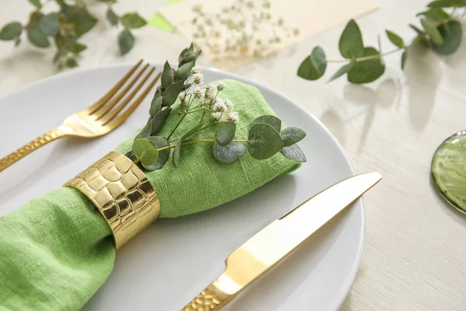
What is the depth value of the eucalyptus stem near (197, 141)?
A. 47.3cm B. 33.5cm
A.

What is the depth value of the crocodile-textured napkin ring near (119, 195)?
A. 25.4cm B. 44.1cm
B.

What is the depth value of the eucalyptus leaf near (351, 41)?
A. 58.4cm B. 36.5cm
A.

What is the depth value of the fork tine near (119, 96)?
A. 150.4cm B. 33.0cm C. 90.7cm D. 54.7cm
D.

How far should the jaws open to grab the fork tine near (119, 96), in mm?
4mm

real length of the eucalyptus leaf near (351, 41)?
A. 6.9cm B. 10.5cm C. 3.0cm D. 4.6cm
C.

